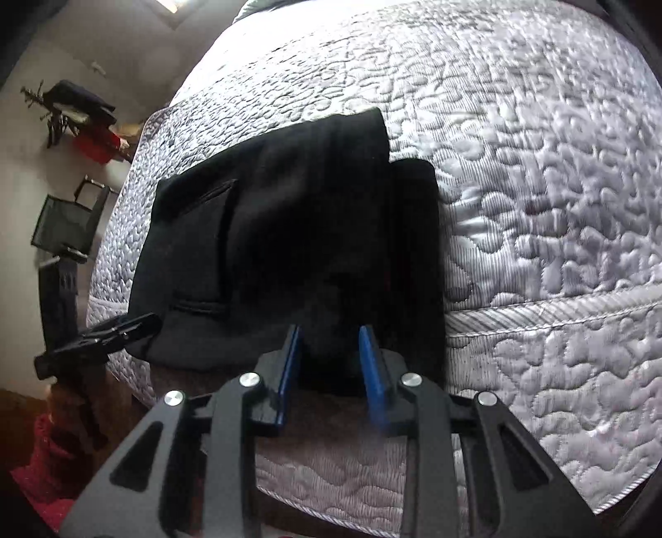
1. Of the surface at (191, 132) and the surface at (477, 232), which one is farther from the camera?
the surface at (191, 132)
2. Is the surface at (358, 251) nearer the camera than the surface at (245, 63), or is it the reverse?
the surface at (358, 251)
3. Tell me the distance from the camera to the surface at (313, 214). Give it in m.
~0.143 metres
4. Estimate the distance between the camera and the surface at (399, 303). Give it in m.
~0.136 metres
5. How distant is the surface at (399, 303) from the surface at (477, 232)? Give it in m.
~0.070 metres
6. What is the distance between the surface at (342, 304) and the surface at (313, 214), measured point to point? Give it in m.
~0.053 metres
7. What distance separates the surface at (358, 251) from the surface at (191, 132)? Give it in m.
~0.468 metres
